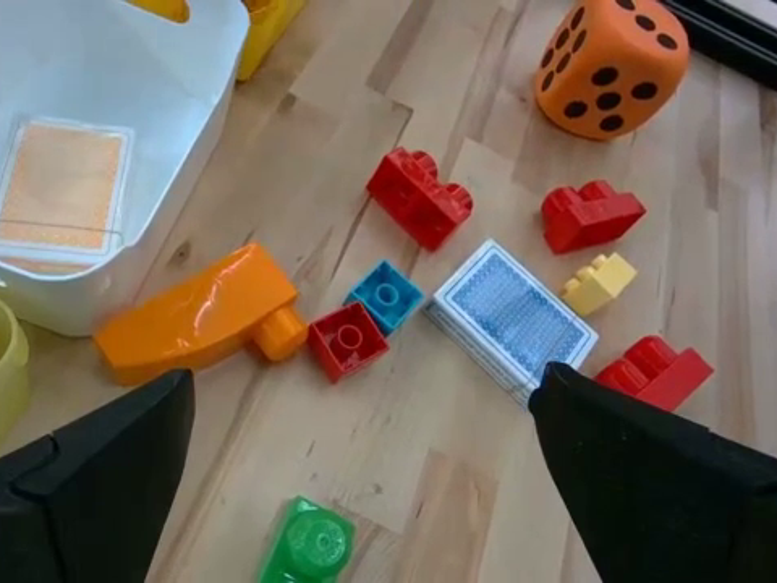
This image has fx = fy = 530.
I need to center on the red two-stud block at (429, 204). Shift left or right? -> right
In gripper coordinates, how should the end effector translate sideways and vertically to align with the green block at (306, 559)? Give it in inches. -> left: 0.6 in, down: 4.7 in
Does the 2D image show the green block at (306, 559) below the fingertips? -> yes
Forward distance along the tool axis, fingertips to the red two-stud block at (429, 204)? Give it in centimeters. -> 22.6 cm
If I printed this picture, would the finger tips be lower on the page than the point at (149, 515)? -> no
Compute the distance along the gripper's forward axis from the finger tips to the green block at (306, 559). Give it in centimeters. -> 6.8 cm
